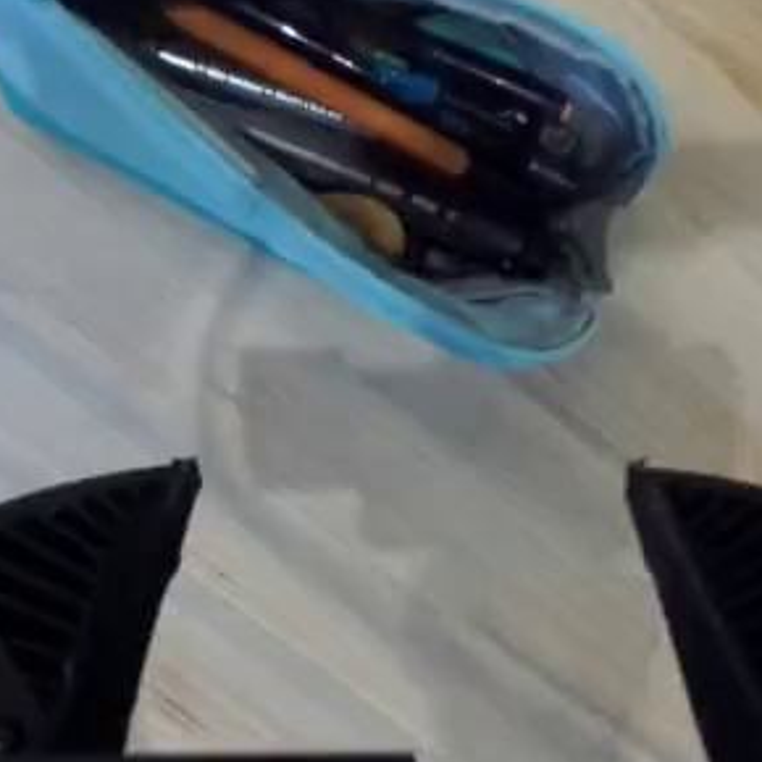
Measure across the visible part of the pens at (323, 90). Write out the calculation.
True size ≈ 10.7 cm
Endpoints: (172, 6), (466, 169)
Size in pixels = sqrt((466 - 172)^2 + (169 - 6)^2) = 336 px
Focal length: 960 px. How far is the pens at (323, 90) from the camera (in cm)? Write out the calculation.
Depth = focal length * true size / size in pixels = 960 * 10.7 / 336 = 30.6 cm
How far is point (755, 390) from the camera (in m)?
0.379
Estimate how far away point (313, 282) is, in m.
0.369
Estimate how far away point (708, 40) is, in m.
0.348
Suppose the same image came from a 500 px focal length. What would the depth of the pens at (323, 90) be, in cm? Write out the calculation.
Depth = focal length * true size / size in pixels = 500 * 10.7 / 336 = 15.9 cm
